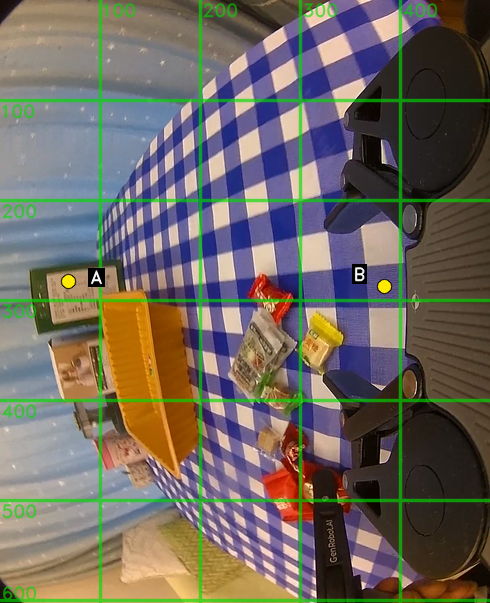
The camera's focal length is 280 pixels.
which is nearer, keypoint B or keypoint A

keypoint B

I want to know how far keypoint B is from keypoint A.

around 530 mm

